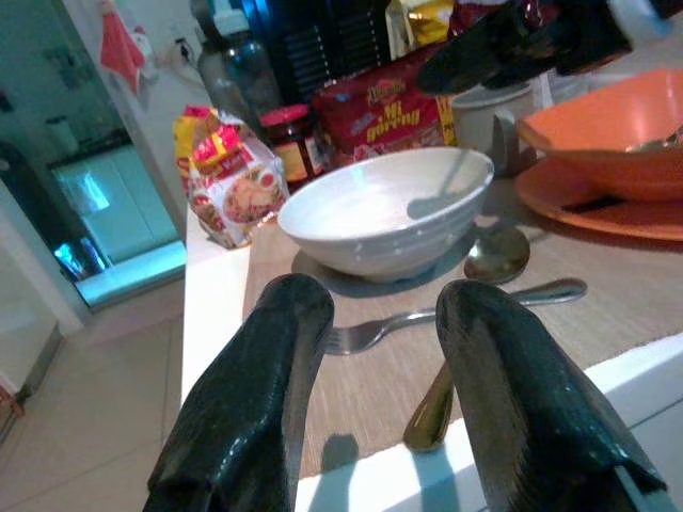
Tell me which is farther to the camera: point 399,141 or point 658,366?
point 399,141

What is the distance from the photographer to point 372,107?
1.636 feet

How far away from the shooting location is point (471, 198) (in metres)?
0.27

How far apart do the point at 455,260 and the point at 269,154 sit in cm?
25.7

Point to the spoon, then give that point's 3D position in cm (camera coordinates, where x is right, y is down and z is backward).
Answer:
[430, 417], at (4.2, 8.0, -21.2)

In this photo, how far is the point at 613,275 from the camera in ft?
0.87

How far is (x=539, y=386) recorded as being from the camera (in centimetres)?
6.2

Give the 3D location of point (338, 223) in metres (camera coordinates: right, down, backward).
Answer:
(-0.006, -0.027, -0.375)

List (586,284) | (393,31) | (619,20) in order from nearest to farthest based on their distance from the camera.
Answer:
1. (619,20)
2. (586,284)
3. (393,31)

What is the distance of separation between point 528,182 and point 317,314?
0.34 metres

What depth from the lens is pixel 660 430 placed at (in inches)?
9.84

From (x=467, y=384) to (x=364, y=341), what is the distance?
18.7cm

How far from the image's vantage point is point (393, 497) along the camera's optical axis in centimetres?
18.4

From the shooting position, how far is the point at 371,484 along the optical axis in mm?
191

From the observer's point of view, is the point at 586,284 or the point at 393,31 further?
the point at 393,31

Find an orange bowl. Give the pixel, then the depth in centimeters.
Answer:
(608,134), 39.1 centimeters

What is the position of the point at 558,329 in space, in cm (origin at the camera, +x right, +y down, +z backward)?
(11.9, 4.1, -24.0)

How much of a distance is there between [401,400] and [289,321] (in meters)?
0.17

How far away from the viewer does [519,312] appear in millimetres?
79

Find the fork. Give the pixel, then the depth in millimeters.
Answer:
(363, 336), 278 millimeters
